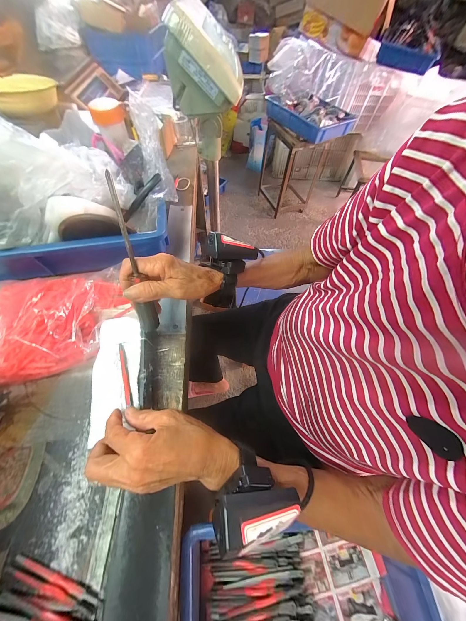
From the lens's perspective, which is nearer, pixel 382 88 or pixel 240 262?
pixel 240 262

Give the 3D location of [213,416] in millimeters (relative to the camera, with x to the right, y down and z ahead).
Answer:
(-42, 232, 465)

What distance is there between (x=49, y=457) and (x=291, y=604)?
1.109 ft

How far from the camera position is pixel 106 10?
2.494 feet

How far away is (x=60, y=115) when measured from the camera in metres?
0.62

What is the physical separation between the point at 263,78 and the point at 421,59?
4.863 feet

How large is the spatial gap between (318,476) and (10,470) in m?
0.36

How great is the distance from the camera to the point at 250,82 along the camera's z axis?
2.00 meters

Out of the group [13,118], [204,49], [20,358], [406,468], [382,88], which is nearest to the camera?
[406,468]

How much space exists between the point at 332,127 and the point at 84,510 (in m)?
1.51

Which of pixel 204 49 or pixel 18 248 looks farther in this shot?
pixel 204 49

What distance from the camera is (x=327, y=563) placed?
29.5cm

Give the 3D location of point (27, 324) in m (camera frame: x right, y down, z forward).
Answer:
(-0.279, 0.019, 0.289)

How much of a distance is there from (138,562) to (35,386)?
0.827 ft

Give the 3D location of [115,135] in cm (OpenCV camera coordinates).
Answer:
(-29.2, -43.5, 52.7)

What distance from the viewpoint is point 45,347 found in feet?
0.92

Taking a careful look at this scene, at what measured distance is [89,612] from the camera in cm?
19.7

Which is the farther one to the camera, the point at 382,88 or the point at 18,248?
the point at 382,88

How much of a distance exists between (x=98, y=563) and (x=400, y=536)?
11.61 inches

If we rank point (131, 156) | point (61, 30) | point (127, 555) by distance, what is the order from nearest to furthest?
point (127, 555)
point (131, 156)
point (61, 30)

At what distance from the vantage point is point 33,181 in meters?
0.25

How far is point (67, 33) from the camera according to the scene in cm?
81.6

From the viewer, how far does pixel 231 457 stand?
20.4cm
